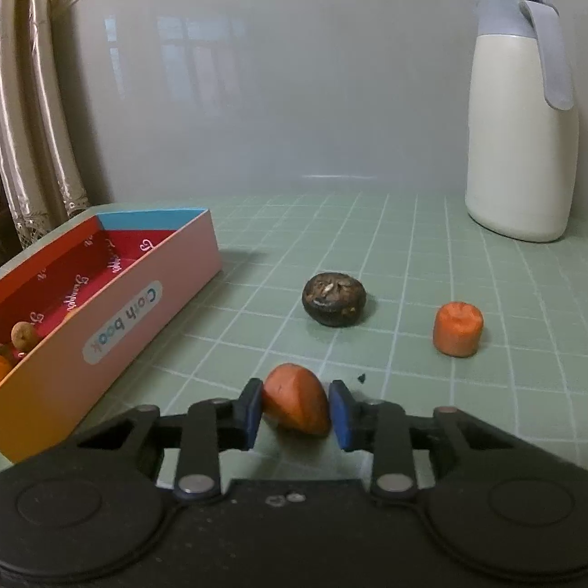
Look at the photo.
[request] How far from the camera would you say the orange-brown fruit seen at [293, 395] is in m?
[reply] about 0.129 m
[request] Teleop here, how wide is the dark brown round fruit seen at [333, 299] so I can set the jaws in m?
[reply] about 0.041 m
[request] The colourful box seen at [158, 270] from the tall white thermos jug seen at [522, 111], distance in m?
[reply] about 0.337 m
